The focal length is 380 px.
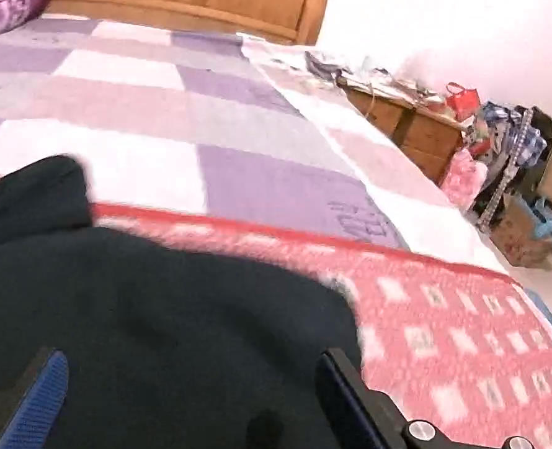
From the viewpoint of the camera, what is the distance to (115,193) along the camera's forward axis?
0.40 metres

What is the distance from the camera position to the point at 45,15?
4.135ft

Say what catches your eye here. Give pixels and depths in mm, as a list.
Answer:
- nightstand (411, 122): 1837 mm
- large dark navy garment (95, 327): 191 mm
- red patterned mat (485, 327): 444 mm

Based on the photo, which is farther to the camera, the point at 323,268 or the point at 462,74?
the point at 462,74

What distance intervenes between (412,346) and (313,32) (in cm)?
170.5

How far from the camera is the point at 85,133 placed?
19.54 inches

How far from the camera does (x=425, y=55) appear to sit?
1.97 meters

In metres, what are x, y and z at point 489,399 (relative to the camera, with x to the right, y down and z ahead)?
(0.239, 0.175, 0.332)

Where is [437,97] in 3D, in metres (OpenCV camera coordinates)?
(0.983, -0.745, 2.042)

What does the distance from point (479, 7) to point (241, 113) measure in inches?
83.29

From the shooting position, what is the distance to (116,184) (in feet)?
1.37

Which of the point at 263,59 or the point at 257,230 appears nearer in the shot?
the point at 257,230

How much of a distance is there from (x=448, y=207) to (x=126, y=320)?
0.76 metres

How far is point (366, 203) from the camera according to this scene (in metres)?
0.61

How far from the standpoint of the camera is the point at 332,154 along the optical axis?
759mm

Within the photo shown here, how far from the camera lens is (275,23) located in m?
1.65

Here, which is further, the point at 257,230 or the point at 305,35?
the point at 305,35

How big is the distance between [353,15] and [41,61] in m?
1.53
